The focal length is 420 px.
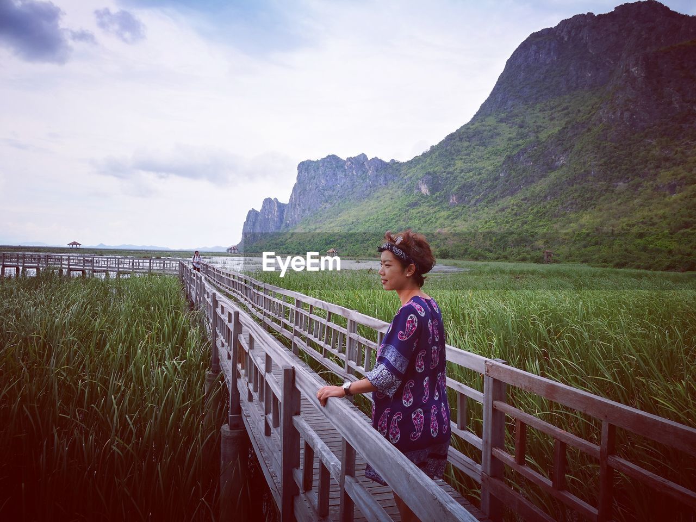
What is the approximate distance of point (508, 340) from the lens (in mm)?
5180

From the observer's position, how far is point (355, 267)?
32.0 metres

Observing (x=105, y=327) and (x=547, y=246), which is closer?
(x=105, y=327)

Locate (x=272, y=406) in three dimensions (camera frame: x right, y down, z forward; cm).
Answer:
(-50, 96, 276)

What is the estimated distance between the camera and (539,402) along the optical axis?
3361 mm

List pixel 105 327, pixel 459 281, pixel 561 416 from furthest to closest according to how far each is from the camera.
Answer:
pixel 459 281, pixel 105 327, pixel 561 416

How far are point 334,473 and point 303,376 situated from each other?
1.47 feet

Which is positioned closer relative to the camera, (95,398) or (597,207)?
(95,398)

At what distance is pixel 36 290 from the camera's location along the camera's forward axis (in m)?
10.6

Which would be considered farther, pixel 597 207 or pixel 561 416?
pixel 597 207

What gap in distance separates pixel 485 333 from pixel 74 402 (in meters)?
4.51

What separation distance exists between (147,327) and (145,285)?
16.2 feet

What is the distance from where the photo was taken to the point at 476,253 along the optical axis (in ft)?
160

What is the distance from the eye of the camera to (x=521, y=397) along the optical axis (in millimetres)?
3664

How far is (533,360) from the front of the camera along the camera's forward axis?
4664 mm

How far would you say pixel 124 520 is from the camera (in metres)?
2.45

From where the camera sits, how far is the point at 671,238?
33.8 metres

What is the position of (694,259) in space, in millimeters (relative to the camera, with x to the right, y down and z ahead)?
(21901, -120, 26391)

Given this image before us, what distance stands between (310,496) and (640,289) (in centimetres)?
1466

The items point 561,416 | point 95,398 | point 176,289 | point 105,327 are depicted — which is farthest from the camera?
point 176,289

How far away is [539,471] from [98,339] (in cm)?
548

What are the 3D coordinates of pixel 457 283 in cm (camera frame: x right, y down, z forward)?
(449, 92, 1709)

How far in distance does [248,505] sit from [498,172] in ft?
268
